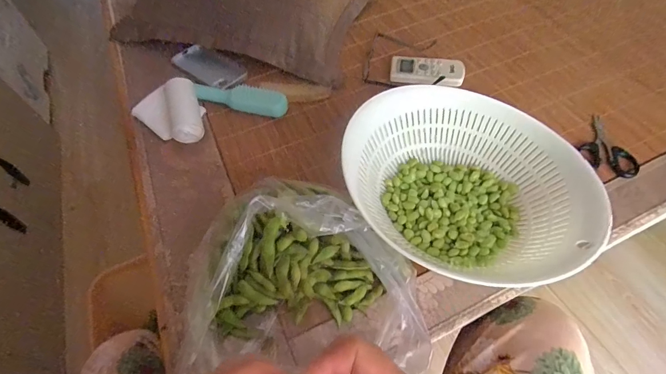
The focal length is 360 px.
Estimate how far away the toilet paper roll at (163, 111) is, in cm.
59.0
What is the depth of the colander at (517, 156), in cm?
44.0
